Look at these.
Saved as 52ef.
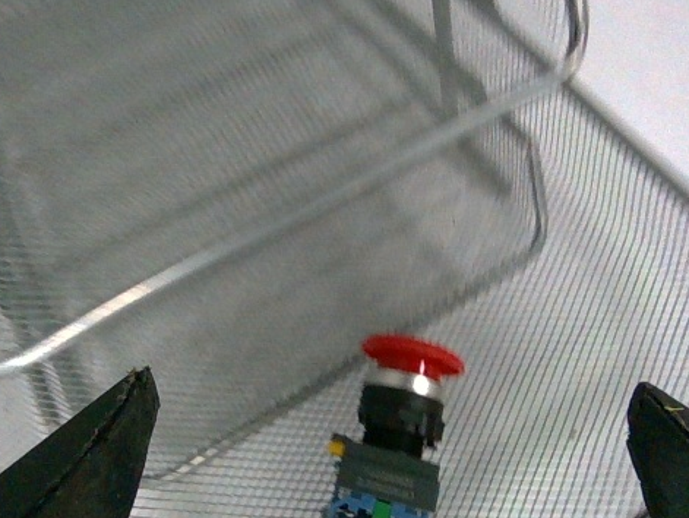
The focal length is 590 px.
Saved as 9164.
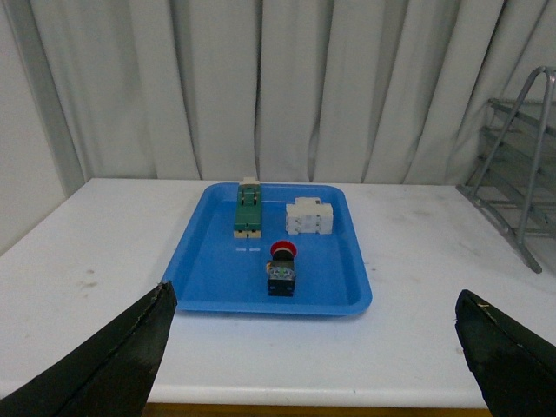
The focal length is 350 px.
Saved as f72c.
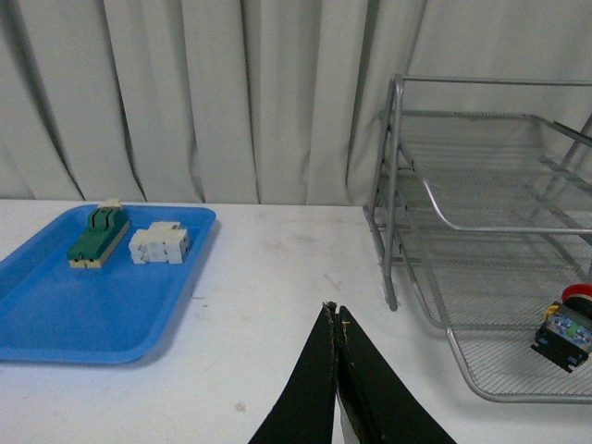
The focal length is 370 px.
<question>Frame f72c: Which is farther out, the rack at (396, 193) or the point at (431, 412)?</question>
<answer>rack at (396, 193)</answer>
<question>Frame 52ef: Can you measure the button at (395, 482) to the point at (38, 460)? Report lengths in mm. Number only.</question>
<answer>151</answer>
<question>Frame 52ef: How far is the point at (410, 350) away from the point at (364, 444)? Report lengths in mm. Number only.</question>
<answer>39</answer>
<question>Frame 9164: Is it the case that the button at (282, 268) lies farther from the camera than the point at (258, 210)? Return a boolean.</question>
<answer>false</answer>
